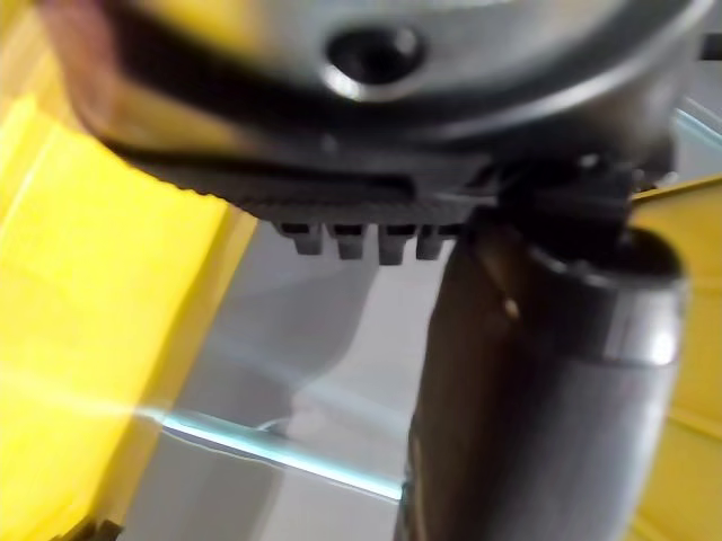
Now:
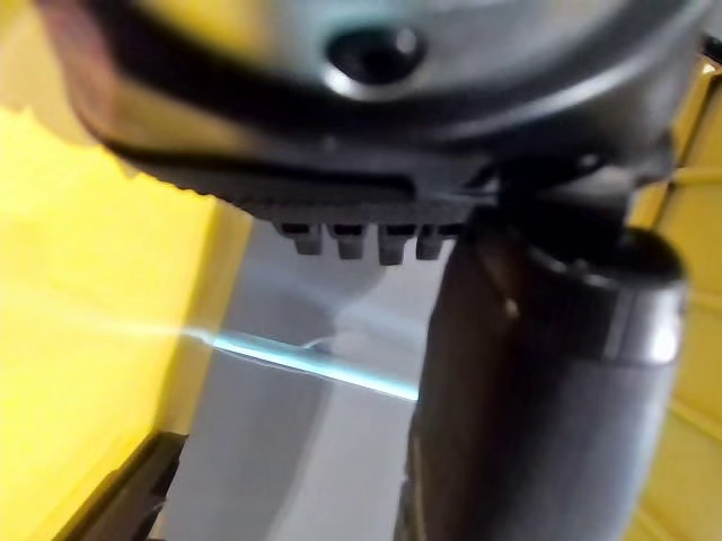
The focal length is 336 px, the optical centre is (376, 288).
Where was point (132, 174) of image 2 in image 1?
[119, 291]
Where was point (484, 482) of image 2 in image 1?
on the gripper
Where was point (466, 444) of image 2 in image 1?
on the gripper
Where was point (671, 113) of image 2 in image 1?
on the gripper
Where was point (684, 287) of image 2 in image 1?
on the gripper
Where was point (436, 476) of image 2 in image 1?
on the gripper
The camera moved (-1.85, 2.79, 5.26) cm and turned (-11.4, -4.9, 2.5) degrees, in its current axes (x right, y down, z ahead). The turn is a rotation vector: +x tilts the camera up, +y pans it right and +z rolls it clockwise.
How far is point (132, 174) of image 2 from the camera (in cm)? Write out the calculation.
Match in image 1: (119, 291)
Lens distortion: small
Without the rotation = (119, 291) rotated by (11.4, 4.9, -2.5) degrees = (158, 235)
Parallax in y = 235 - 174 = 61 px
Pixels from centre = 235 - 288 = -53 px
Depth = (focal length × move down - pixels from centre × move ahead) / parallax = (336 × 2.79 - (-53) × 5.26) / 61 = (937.44 - (-278.78)) / 61 = 1216.22 / 61 = 19.9 cm
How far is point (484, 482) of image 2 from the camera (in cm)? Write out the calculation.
Match in image 1: it moves with the camera, so can't triangulate
Depth by eye ≈ 5.6 cm
